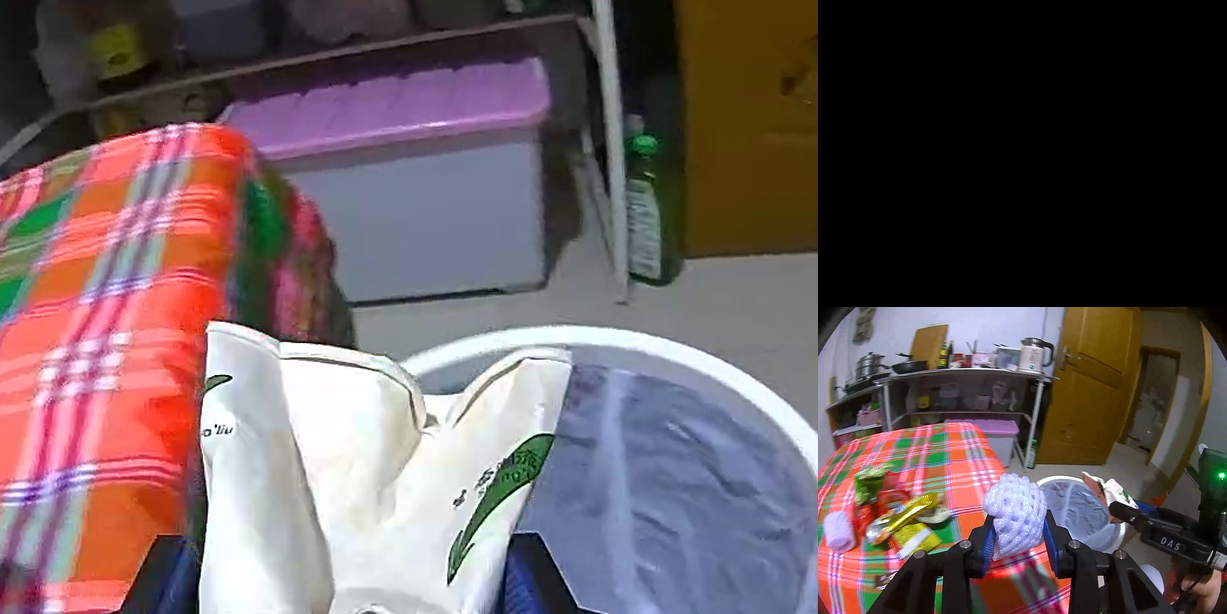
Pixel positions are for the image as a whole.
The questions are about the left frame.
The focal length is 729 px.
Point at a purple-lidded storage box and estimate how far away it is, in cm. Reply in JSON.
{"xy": [406, 169], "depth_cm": 102.0}
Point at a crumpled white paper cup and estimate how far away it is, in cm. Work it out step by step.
Pixel: (371, 512)
Edges: (203, 510), (511, 535)
Size in the image = √((511 - 203)² + (535 - 510)²) = 309 px
True size ≈ 5.2 cm
Depth = focal length × true size / size in the image = 729 × 5.2 / 309 = 12.3 cm
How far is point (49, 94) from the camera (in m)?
1.262
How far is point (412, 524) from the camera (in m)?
0.123
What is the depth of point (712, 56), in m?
0.880
